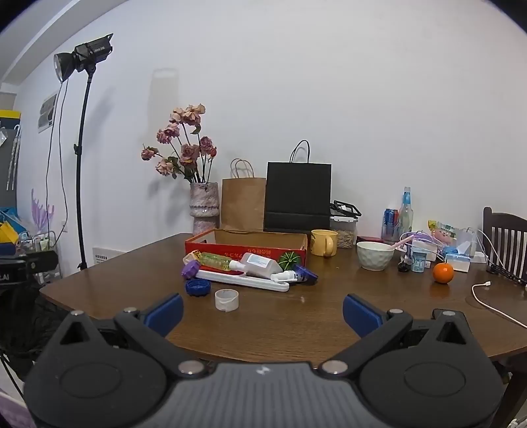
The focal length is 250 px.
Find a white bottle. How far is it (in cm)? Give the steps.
Location: (255, 265)
Edges: (253, 276), (259, 255)
Apparent size = √((259 - 253)² + (276 - 255)²) = 22 px
Actual size ≈ 4.9 cm
Depth = focal length × actual size / apparent size = 250 × 4.9 / 22 = 55.7 cm
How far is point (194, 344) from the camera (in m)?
0.327
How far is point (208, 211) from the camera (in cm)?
101.8
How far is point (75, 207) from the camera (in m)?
1.346
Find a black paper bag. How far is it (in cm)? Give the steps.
Location: (297, 189)
Edges: (265, 192), (330, 196)
Apparent size = √((330 - 265)² + (196 - 192)²) = 65 px
Actual size ≈ 25.2 cm
Depth = focal length × actual size / apparent size = 250 × 25.2 / 65 = 96.9 cm
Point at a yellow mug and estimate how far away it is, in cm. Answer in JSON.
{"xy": [322, 239], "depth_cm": 80.1}
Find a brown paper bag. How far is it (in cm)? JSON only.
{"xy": [242, 195], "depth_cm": 102.6}
